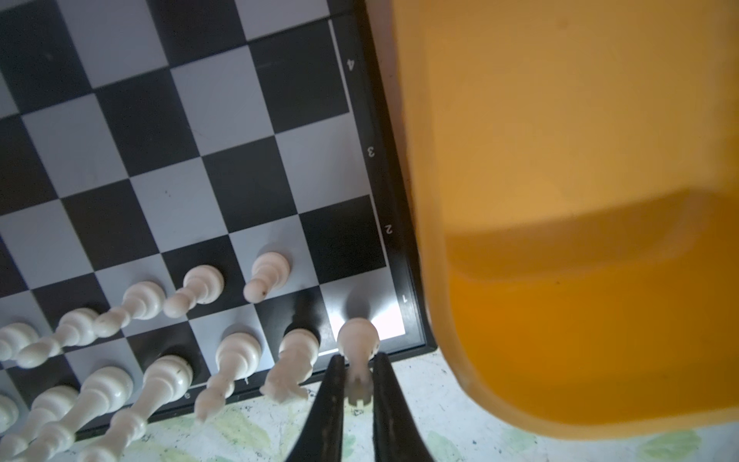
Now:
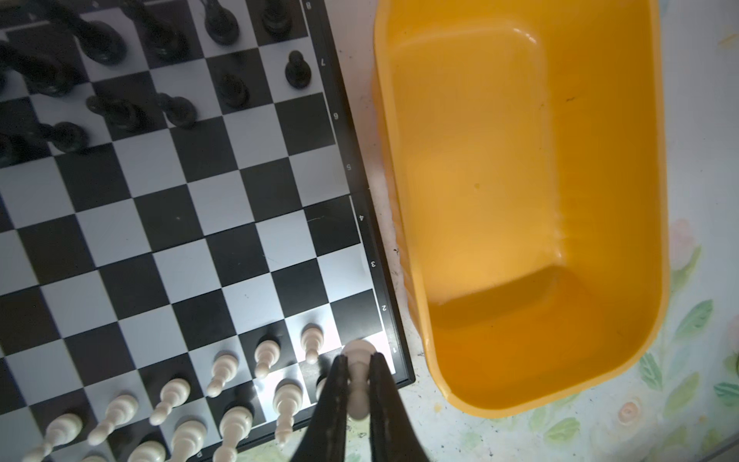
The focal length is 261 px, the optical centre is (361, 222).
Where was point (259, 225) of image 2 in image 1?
[176, 74]
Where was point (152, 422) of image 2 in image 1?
[23, 364]
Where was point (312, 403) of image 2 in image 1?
[275, 363]
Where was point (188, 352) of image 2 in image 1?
[95, 273]
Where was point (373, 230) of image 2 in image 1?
[372, 88]
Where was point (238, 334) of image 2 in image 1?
[161, 252]
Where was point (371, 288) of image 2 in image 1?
[367, 194]
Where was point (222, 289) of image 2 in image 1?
[130, 180]
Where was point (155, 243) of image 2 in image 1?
[22, 101]
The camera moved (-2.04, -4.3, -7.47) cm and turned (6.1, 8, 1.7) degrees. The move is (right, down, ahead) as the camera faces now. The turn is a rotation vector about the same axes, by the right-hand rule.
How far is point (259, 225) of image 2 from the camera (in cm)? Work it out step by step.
Match in image 1: (176, 74)
Lens distortion: small, but non-square pixels can throw off triangulation
Depth by eye ≈ 17.0 cm
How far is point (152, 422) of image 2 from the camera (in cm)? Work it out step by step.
Match in image 1: (23, 364)
Lens distortion: small, but non-square pixels can throw off triangulation
Depth by eye ≈ 14.8 cm
